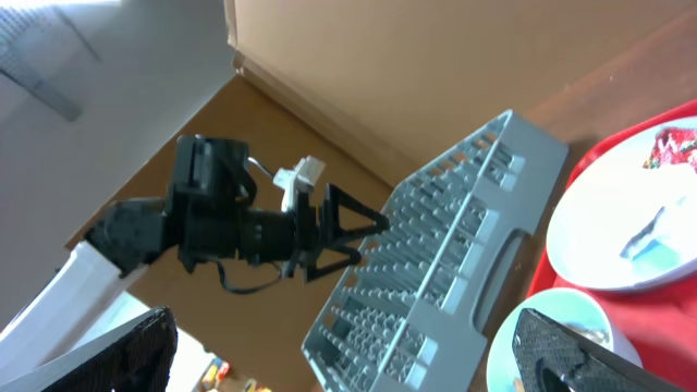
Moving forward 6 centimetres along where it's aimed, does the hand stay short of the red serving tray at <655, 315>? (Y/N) Y
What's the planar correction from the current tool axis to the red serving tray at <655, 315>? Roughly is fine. right by 24 centimetres and down by 13 centimetres
